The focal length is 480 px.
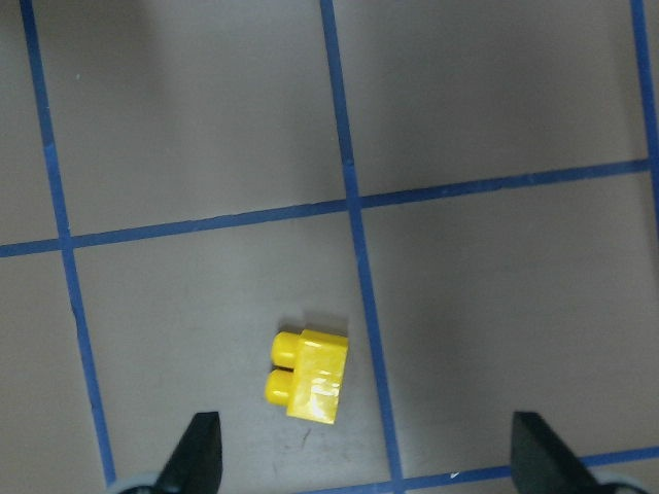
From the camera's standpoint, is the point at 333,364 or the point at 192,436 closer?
the point at 192,436

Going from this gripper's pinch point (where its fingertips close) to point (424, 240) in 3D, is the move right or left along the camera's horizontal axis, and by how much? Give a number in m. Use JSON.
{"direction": "right", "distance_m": 0.057}

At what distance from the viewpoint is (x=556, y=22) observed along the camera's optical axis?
34.4cm

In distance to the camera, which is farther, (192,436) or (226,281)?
(226,281)

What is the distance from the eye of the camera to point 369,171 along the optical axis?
0.35 m

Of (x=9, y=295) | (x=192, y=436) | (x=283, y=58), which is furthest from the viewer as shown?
(x=9, y=295)

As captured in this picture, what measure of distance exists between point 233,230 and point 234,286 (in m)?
0.04

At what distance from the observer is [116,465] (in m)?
0.38

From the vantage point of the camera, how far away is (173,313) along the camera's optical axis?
0.37 meters

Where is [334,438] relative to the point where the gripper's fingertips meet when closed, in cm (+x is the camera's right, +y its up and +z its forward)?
(-1.1, -9.3, 21.7)

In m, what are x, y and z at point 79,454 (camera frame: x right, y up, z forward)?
(-0.203, -0.165, 0.383)

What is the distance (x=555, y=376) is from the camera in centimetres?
37.1

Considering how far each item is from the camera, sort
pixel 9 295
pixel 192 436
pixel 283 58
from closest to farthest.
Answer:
1. pixel 192 436
2. pixel 283 58
3. pixel 9 295

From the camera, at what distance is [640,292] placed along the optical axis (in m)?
0.36

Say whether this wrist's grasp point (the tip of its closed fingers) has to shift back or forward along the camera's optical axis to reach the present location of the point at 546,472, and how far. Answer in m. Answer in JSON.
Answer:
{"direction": "back", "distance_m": 0.039}

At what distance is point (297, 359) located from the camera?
35.8cm

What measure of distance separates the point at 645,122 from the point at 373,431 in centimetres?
31.1

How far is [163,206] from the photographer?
36.0 cm

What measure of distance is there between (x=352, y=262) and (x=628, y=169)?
0.712 ft

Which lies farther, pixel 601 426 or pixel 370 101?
pixel 601 426

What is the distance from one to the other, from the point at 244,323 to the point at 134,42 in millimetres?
223

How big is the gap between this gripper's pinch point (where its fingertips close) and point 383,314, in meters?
0.21

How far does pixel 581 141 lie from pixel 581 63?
0.184 ft

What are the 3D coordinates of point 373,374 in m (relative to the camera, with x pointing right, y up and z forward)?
(0.032, -0.097, 0.372)

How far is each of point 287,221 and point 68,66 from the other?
19.7cm

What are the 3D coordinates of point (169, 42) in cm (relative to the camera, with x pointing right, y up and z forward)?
(-11.9, 15.1, 34.8)

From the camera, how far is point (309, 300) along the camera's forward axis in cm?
36.6
